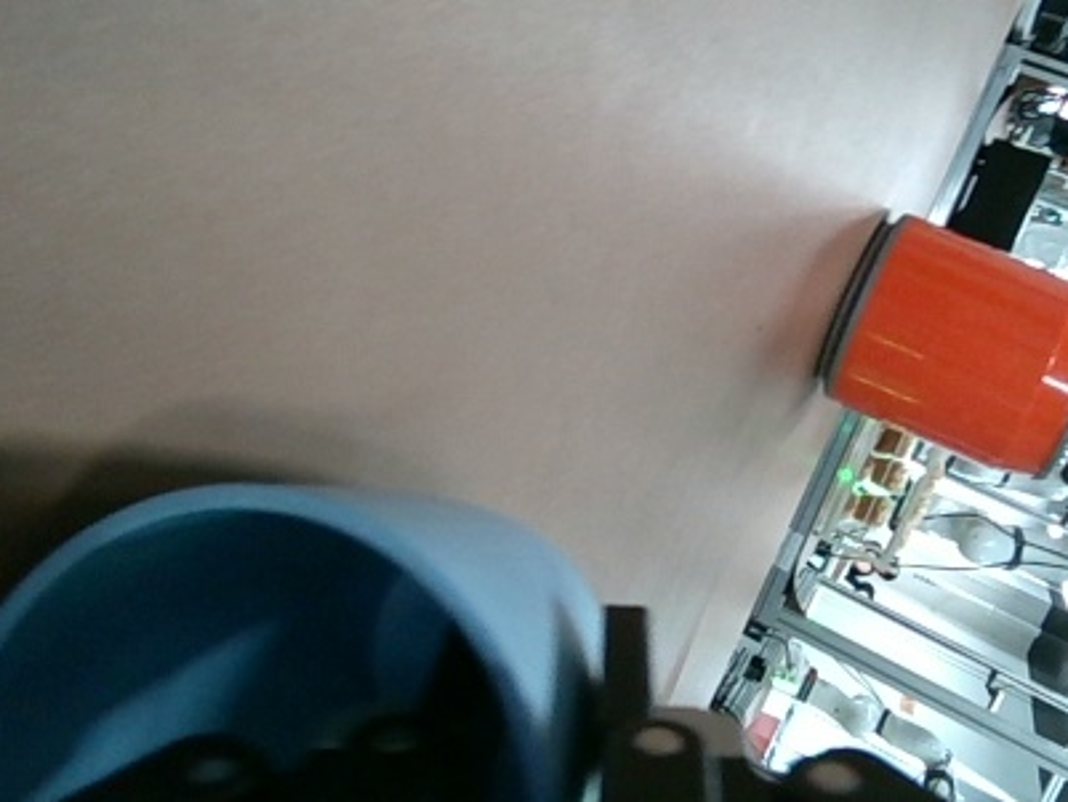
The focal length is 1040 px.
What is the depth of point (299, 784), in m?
0.114
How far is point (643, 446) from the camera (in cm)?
42.7
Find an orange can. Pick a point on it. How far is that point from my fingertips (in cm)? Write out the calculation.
Where the fingertips would meet: at (548, 702), depth ~ 16.4 cm
Orange can: at (968, 347), depth ~ 86.1 cm
Forward = object depth - fingertip depth = 86.1 - 16.4 = 69.7 cm
Right of the fingertips ~ 30.7 cm
Down from the fingertips ~ -3.3 cm
Straight-line distance = sqrt(forward**2 + right**2 + down**2) = sqrt(69.7**2 + 30.7**2 + (-3.3)**2) = 76.2 cm
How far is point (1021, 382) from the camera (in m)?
0.847
